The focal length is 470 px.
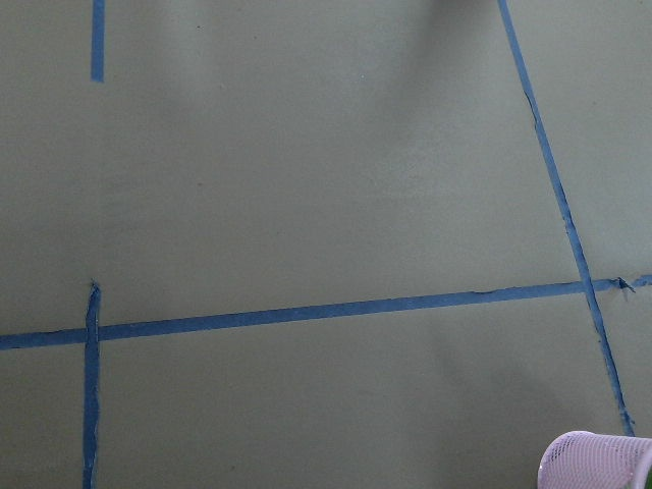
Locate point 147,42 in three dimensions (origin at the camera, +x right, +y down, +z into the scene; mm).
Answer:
(-156, -178, 411)

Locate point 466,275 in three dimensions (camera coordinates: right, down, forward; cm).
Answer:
(11.7, 2.4, 39.7)

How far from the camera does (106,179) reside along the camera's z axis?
0.367m

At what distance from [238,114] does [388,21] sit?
0.185m

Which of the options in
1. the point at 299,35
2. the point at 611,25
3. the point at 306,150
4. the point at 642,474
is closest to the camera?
the point at 642,474

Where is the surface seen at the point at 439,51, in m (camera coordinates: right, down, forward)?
(0.112, -0.193, 0.468)

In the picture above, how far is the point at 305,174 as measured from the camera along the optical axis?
0.399 meters

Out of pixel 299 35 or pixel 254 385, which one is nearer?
pixel 254 385

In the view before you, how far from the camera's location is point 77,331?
1.083 feet

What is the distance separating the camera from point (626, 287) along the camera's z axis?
1.386 ft

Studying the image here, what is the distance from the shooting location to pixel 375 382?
0.356 m

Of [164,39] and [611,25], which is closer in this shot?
[164,39]

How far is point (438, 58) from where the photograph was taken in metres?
0.465

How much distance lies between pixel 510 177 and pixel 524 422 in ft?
0.696

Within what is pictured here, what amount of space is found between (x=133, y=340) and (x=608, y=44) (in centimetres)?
55.9

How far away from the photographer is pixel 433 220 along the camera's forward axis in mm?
408

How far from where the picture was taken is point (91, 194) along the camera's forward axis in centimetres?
36.2

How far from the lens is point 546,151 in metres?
0.454

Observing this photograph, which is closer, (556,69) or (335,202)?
(335,202)

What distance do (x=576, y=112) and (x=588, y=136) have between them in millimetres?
27

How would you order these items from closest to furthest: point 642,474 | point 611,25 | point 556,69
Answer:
1. point 642,474
2. point 556,69
3. point 611,25

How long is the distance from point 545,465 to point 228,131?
14.24 inches

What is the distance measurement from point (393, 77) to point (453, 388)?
0.283m
